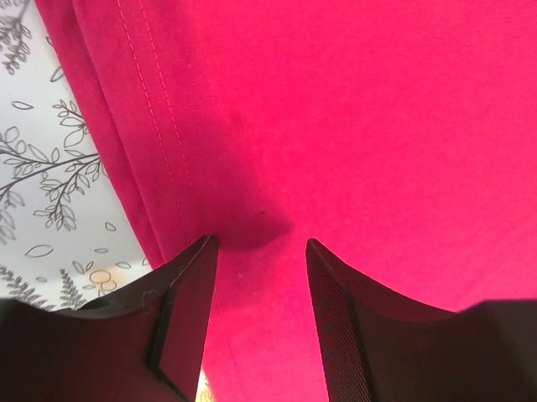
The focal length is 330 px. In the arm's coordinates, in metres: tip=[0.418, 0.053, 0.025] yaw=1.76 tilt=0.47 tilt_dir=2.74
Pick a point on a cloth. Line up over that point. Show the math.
Cloth: pixel (367, 127)
Going straight down, the gripper lands at: (254, 234)
Gap right in the picture ≈ 0.052 m
Gap up in the picture ≈ 0.048 m
Picture right, in the arm's axes = (cos(yaw), sin(yaw)) = (cos(1.76), sin(1.76)) = (-0.188, 0.982)
Picture up, in the arm's axes = (-sin(yaw), cos(yaw)) = (-0.982, -0.188)
Move = gap right · picture right + gap up · picture up = 0.052 · (-0.188, 0.982) + 0.048 · (-0.982, -0.188) = (-0.057, 0.042) m
New position = tip + move = (0.418, 0.053) + (-0.057, 0.042) = (0.361, 0.095) m
Length of the move = √((-0.057)² + 0.042²) = 0.071 m
Lined up already (within 0.02 m)? 0.071 ≥ 0.02, so no
